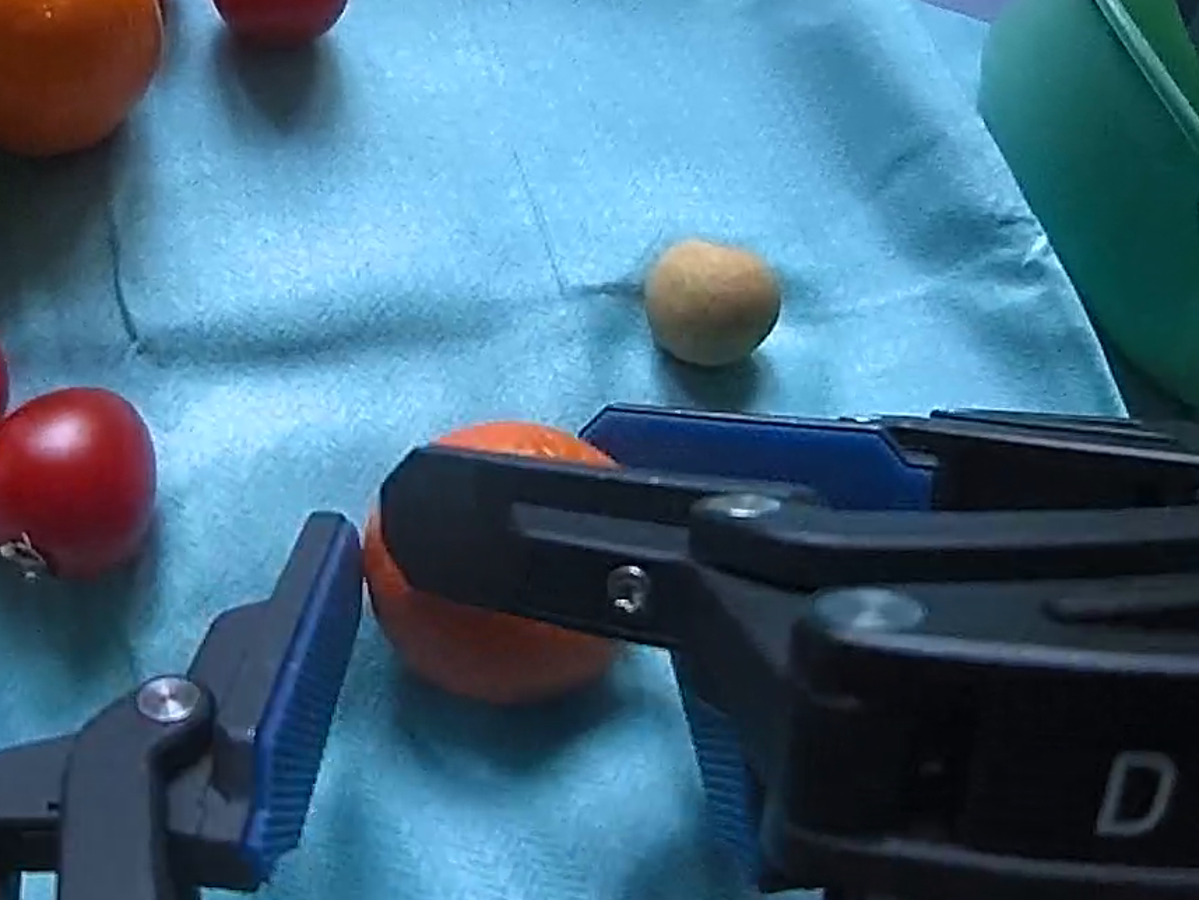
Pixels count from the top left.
Which horizontal direction in the camera image points from the small tan fruit located at (709, 301) toward the orange located at (48, 17): left or right?
Answer: left
Which piece, left or right, would the orange located at (48, 17) land in if the picture were sliced top to bottom at a point between the orange located at (48, 17) and the small tan fruit located at (709, 301)?
Answer: left
Turn the image a quarter turn anticlockwise: which of the small tan fruit located at (709, 301) or the orange located at (48, 17) is then nearer the right-hand edge?
Answer: the small tan fruit
